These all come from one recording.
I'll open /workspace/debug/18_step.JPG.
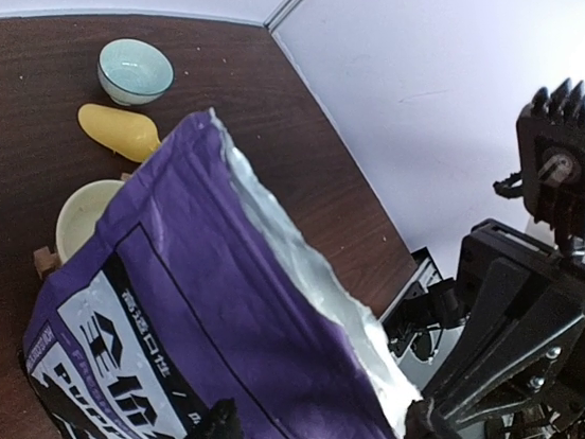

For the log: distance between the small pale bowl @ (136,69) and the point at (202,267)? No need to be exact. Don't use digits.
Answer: forty-six centimetres
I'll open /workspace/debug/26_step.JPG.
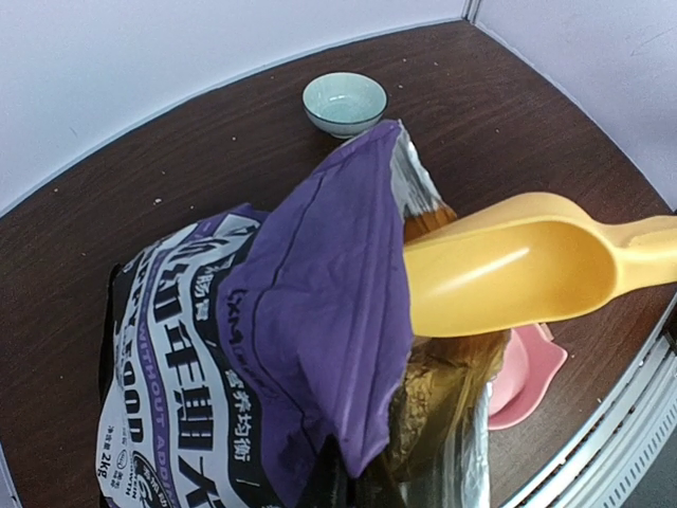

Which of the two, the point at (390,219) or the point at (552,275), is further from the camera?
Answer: the point at (552,275)
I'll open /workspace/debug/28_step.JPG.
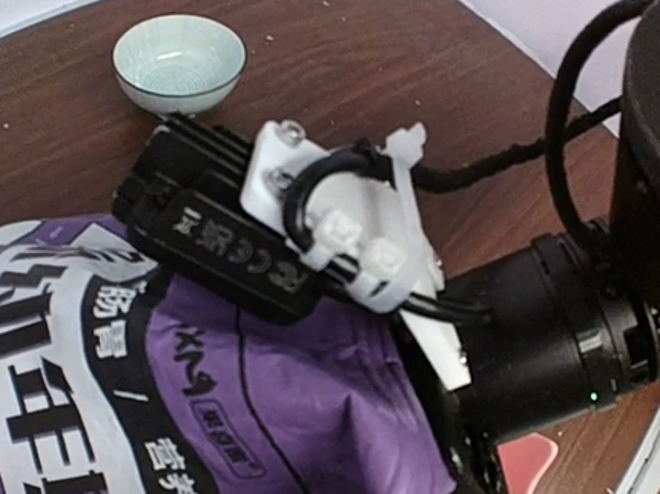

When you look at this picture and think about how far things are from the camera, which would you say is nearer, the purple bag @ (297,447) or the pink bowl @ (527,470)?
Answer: the purple bag
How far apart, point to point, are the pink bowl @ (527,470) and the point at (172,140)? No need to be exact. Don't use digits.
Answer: twenty-eight centimetres
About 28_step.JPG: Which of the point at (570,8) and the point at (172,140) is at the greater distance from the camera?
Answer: the point at (570,8)
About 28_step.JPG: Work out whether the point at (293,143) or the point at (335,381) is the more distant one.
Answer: the point at (293,143)
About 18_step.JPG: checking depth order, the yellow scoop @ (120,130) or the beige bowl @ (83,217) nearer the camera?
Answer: the beige bowl
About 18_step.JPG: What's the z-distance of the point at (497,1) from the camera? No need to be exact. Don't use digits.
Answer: fifty-five centimetres
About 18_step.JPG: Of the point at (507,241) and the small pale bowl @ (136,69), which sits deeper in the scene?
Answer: the small pale bowl @ (136,69)
